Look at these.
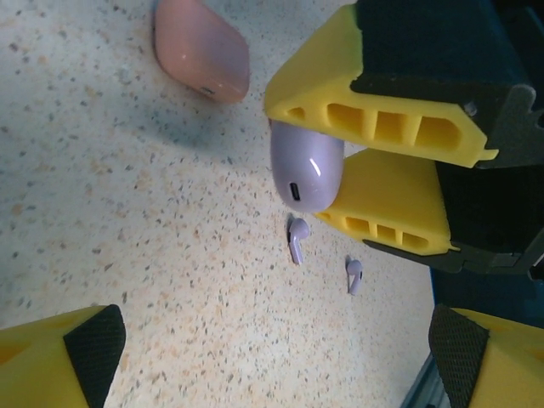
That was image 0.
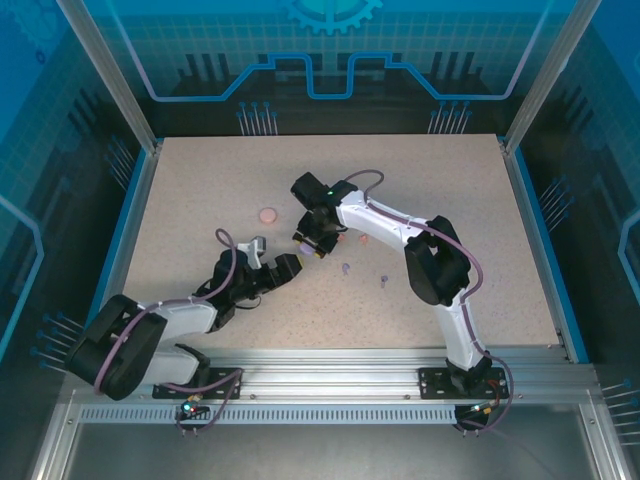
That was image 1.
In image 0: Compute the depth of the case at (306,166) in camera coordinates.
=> 105 mm
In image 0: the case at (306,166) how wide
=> 24 mm
